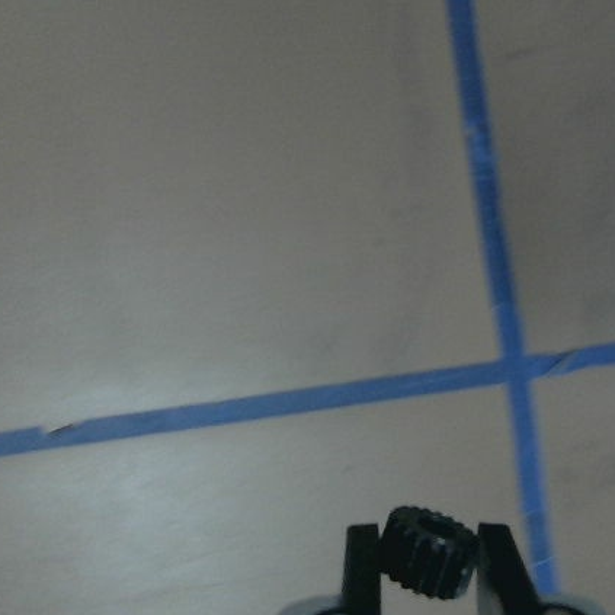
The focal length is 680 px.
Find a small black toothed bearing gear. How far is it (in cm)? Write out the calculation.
Location: (428, 550)
Edge pixels: (381, 535), (472, 569)
Apparent span = sqrt((472 - 381)^2 + (569 - 535)^2) = 97 px
True span ≈ 2.1 cm
Depth = focal length * true span / apparent span = 680 * 2.1 / 97 = 14.7 cm
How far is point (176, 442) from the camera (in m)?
0.273
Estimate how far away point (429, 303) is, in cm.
26.6
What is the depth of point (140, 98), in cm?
25.2
